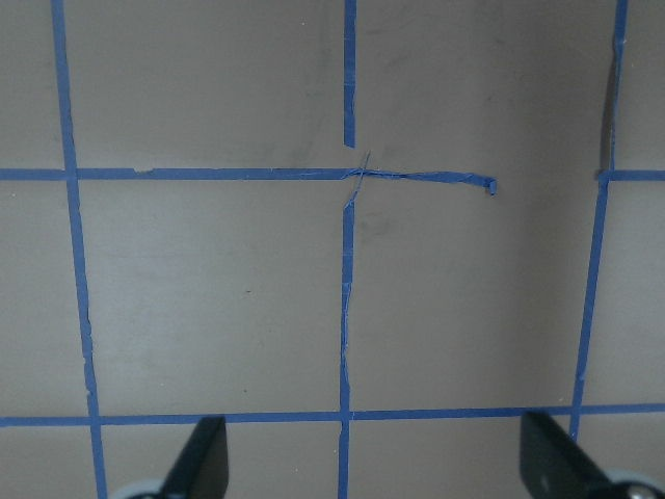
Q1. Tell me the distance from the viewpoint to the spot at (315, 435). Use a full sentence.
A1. The range from the camera to the spot at (315, 435) is 19.2 inches.

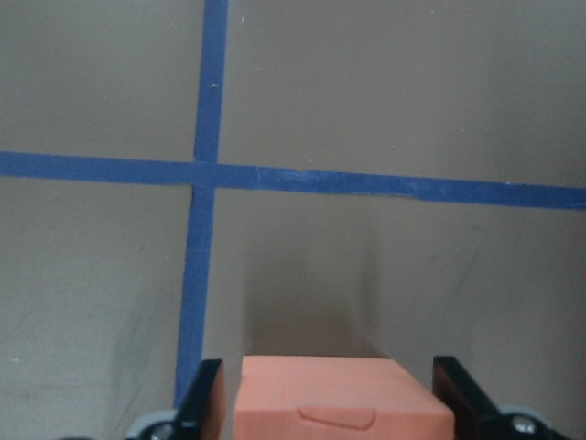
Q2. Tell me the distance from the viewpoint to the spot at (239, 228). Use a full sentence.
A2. The range from the camera to the spot at (239, 228) is 6.9 inches.

